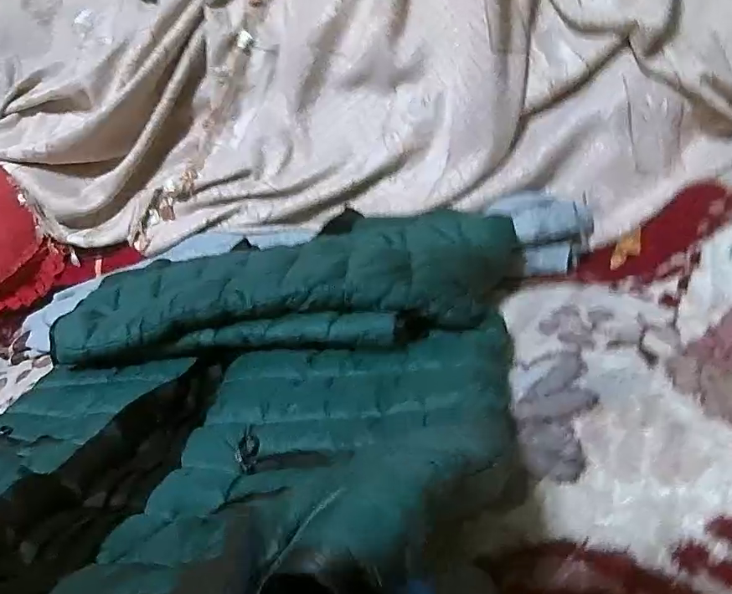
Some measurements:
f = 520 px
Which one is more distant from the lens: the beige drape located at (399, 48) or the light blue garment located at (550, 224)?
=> The beige drape is further.
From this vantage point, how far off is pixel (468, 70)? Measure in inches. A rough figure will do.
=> I'd say 24in.
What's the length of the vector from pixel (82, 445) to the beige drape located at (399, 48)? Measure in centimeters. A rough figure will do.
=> Around 63cm, point to point.
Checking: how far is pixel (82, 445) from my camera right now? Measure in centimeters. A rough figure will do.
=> The depth is 30cm.
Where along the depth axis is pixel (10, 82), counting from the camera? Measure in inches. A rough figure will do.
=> Somewhere near 36in.
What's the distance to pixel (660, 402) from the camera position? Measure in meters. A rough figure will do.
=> Its depth is about 0.31m.
